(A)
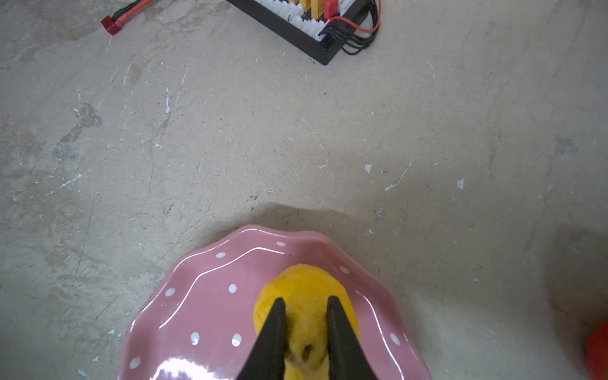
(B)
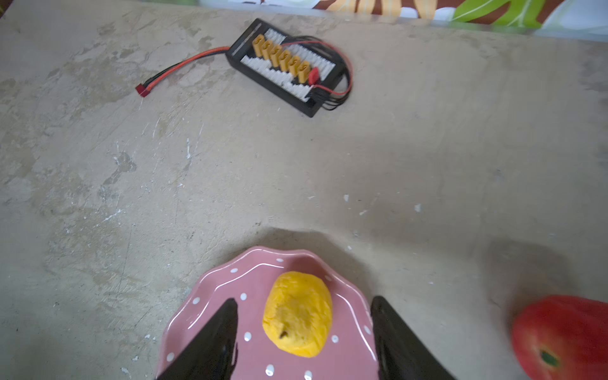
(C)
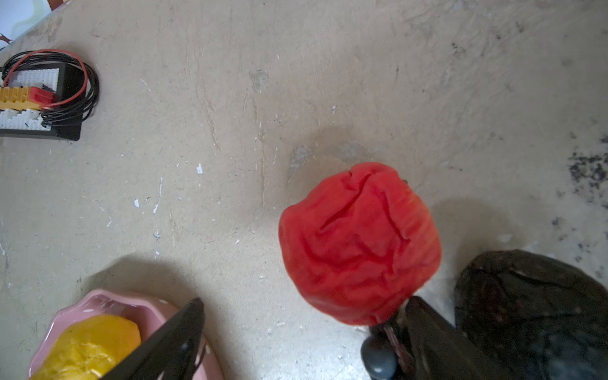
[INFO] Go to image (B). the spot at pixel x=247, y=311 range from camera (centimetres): 19.7
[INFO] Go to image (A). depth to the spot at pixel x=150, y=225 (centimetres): 18.1
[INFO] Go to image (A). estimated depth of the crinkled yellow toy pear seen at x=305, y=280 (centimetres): 11.3
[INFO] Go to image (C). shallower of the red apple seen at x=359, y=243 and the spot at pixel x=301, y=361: red apple seen at x=359, y=243
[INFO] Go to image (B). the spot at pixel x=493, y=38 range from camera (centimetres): 26.3
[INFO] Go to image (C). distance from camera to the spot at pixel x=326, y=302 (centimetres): 8.7
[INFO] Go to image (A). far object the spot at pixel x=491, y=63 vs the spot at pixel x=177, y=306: spot at pixel x=491, y=63
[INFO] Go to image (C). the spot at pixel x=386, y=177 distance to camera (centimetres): 9.6
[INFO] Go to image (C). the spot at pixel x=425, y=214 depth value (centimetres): 9.2
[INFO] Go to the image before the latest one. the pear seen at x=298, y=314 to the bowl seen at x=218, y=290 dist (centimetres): 9.6
